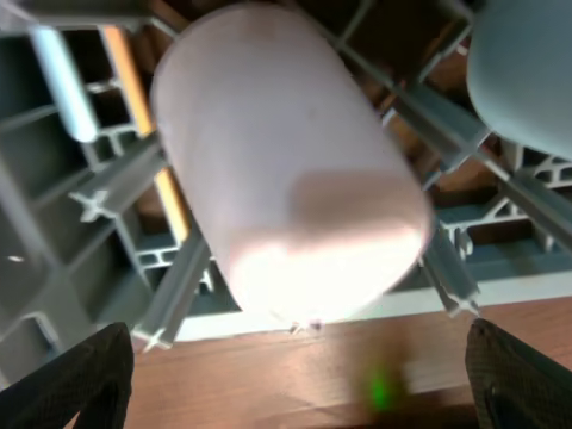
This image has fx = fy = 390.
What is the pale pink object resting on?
A grey rack
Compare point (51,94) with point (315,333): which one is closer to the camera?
Point (51,94).
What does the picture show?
A blurry close-up of a pale pink cup-like object and a teal one on a grey rack, with dark gripper tips at the bottom corners.
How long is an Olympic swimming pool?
50 metres
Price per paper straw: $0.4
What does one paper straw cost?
$0.4
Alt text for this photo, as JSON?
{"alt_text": "Pale pink and teal cup-like objects on a grey rack, seen from a gripper camera"}
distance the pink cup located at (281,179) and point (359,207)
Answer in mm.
20 millimetres.
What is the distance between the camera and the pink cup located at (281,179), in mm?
93 millimetres.
